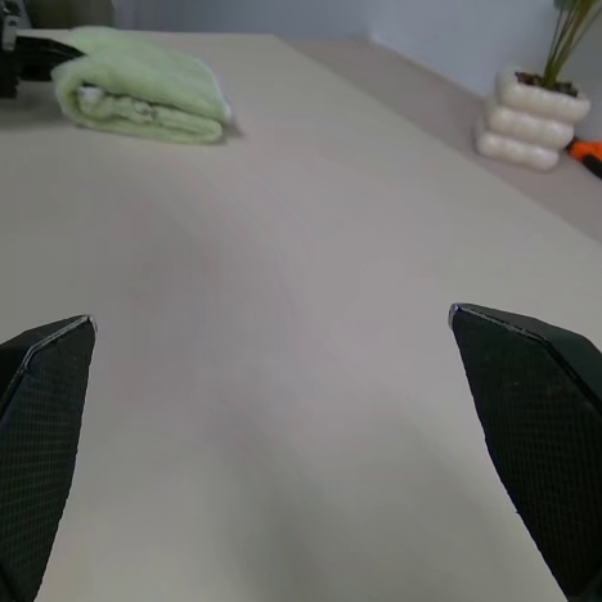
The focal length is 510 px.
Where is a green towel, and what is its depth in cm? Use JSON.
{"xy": [134, 86], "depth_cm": 43.3}
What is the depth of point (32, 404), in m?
0.071
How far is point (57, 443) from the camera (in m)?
0.079
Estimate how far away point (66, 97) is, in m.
0.426
